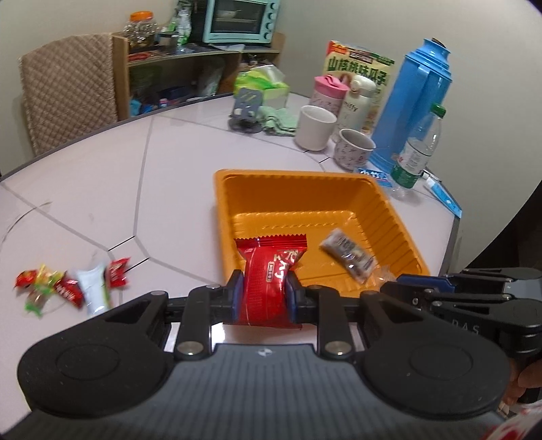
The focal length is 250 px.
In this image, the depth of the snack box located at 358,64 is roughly 590 millimetres.
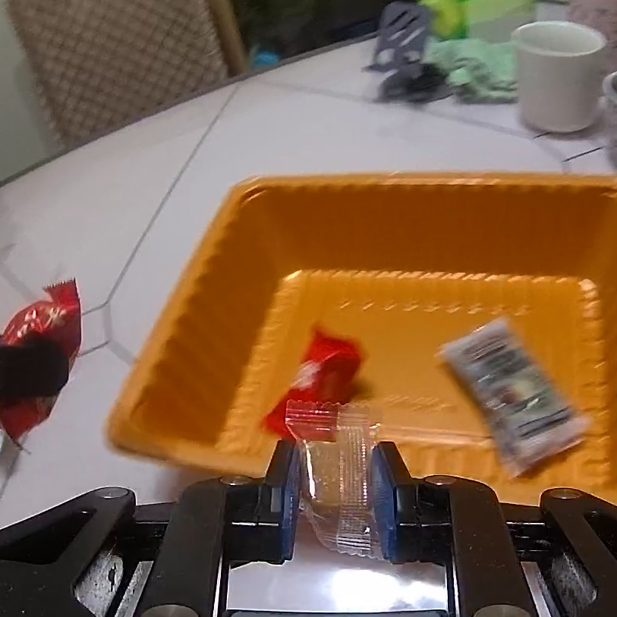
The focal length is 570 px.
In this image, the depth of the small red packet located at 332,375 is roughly 309 millimetres.
